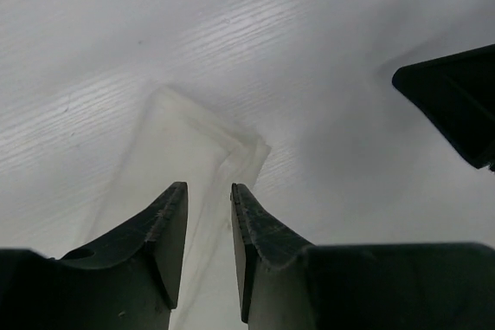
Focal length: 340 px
### What's the distance from the claw tips to the napkin at (x=195, y=143)? [mm] Reply in plain English.
Looks like 108 millimeters.

